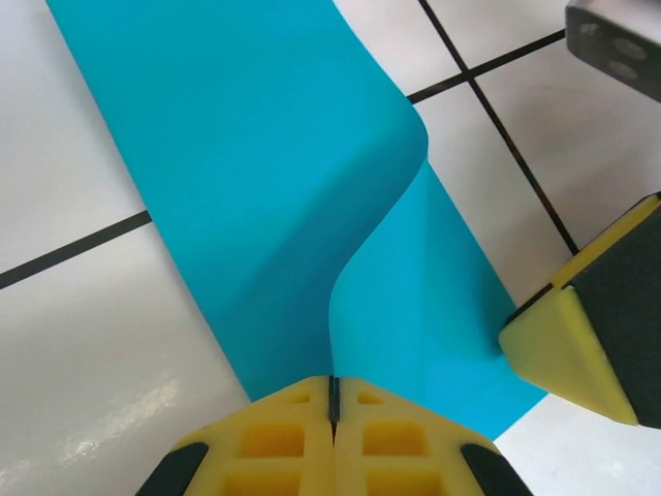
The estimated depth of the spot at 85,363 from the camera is 11.0cm.
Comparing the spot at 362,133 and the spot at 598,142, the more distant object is the spot at 598,142.
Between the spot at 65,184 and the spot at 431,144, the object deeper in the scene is the spot at 431,144.
